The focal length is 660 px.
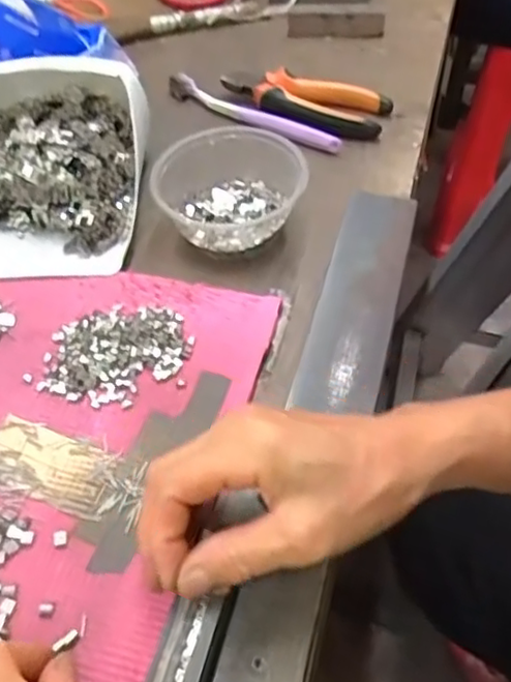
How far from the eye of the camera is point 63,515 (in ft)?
1.161

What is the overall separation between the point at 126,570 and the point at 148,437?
71mm

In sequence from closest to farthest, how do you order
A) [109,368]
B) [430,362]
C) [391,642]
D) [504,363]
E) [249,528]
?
[249,528], [109,368], [504,363], [391,642], [430,362]

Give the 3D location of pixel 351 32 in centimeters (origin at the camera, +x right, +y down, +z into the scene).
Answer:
(9.6, -30.8, 63.5)

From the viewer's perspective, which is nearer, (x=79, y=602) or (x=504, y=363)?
(x=79, y=602)

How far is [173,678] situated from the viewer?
0.293 metres

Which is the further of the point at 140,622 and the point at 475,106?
the point at 475,106

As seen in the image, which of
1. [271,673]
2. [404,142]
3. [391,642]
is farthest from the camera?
[391,642]

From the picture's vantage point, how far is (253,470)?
280mm

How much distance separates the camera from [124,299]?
0.438 metres

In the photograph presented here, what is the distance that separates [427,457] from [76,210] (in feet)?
0.981

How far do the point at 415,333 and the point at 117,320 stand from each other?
757mm

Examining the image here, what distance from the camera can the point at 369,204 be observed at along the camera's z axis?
482 millimetres

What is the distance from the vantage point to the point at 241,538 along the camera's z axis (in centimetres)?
28.9

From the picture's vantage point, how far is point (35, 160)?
1.529 feet

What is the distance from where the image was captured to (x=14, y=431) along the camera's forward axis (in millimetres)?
384

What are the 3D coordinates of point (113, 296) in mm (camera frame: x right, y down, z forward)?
(-95, -30, 440)

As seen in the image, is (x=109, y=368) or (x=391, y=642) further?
(x=391, y=642)

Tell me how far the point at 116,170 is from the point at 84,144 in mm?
31

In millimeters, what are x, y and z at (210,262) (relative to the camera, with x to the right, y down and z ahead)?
(-32, -56, 468)

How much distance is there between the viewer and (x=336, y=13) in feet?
2.093

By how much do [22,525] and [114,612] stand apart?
0.066m

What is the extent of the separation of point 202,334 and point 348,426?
0.466 ft
